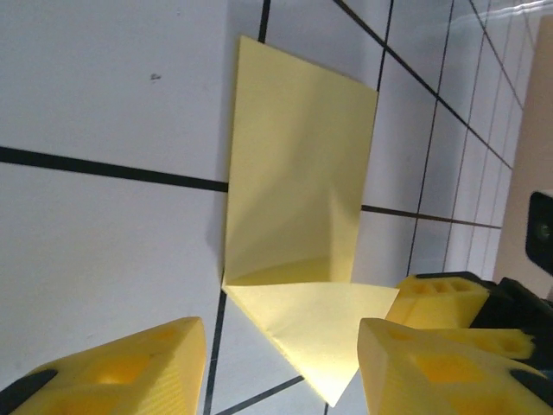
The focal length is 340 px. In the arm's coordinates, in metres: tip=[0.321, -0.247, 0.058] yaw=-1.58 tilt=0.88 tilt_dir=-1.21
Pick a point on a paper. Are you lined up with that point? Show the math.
Paper: at (302, 130)
Where the gripper would land if it went straight down: (180, 286)
Offset right in the image ≈ 0.068 m
Offset up in the image ≈ 0.059 m
Image right, in the arm's axes = (cos(yaw), sin(yaw)) = (cos(-1.58), sin(-1.58)) = (-0.009, -1.000)
Image up, in the arm's axes = (-sin(yaw), cos(yaw)) = (1.000, -0.009)
Move = offset right × image right + offset up × image up = 0.068 × (-0.009, -1.000) + 0.059 × (1.000, -0.009) = (0.058, -0.069) m
New position = tip + move = (0.321, -0.247) + (0.058, -0.069) = (0.379, -0.316) m
Distance to move = √(0.058² + (-0.069)²) = 0.090 m
Lined up (within 0.02 m)? 0.090 ≥ 0.02, so no
